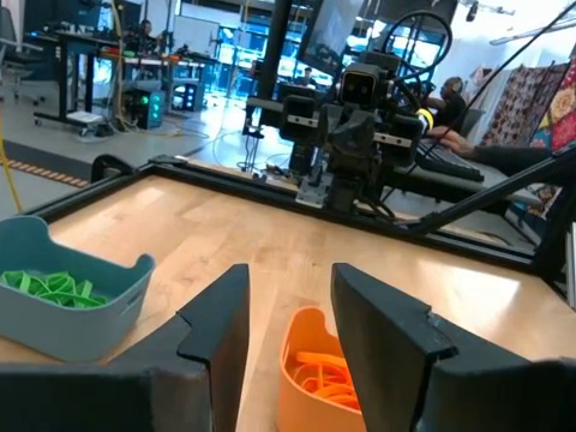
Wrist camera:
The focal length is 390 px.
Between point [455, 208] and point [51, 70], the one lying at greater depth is point [51, 70].
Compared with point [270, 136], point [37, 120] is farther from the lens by 275cm.
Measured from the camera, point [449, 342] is 7cm away.
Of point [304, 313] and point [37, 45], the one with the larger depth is point [37, 45].
